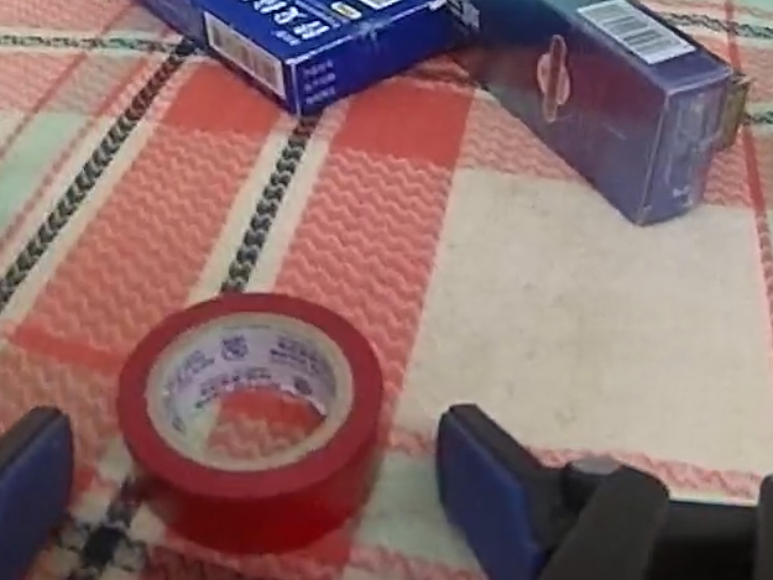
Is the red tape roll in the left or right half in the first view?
Left.
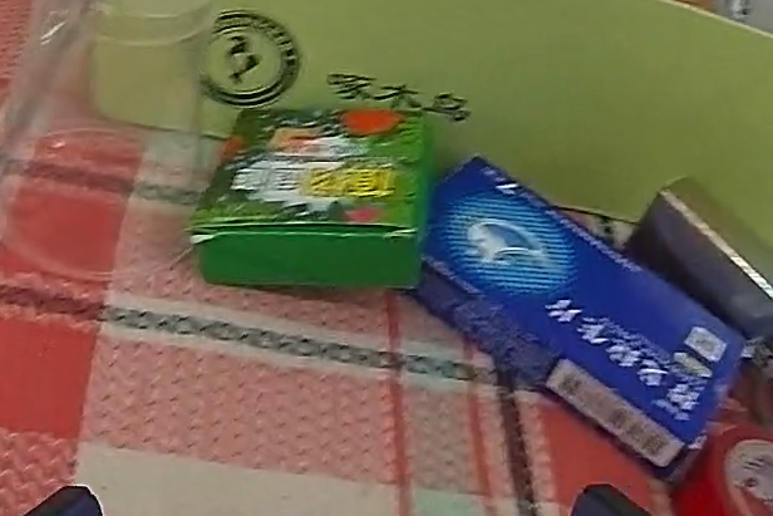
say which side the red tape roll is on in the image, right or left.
Right.
